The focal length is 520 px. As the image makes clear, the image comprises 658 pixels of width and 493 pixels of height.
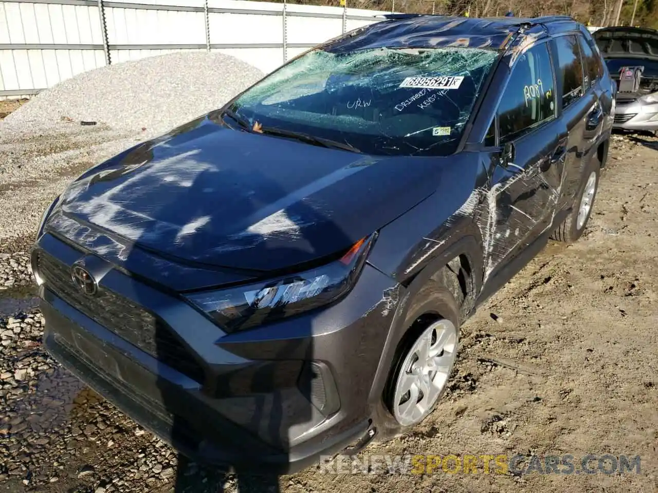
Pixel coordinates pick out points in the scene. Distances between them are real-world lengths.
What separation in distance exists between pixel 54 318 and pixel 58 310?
0.29ft

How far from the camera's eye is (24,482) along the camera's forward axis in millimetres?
2238

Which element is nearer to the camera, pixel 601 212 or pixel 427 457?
pixel 427 457

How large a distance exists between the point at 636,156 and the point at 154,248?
26.8ft

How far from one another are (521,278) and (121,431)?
3.14m

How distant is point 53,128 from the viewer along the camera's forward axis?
28.2 feet

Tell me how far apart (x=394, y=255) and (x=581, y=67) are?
127 inches

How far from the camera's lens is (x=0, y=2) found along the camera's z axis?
35.0 feet

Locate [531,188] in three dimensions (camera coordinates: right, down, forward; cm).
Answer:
(122, -35, 311)

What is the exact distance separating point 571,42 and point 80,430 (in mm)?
4307

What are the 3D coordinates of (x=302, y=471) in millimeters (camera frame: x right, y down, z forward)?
(-109, 925, 2123)

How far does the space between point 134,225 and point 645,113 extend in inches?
335

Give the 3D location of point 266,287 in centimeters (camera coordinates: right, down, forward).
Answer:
(-22, 15, 183)

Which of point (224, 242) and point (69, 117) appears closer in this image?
point (224, 242)

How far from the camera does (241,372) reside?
177cm

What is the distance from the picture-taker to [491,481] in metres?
2.33

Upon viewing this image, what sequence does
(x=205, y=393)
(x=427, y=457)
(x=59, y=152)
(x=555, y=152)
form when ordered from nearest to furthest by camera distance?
(x=205, y=393) < (x=427, y=457) < (x=555, y=152) < (x=59, y=152)

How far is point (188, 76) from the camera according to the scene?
10.9 metres

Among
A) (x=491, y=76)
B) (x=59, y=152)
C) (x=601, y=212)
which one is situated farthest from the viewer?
(x=59, y=152)

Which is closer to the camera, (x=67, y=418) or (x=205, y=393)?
(x=205, y=393)

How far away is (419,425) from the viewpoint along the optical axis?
2.63m

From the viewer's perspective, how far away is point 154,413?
6.60ft

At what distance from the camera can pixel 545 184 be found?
3322 millimetres
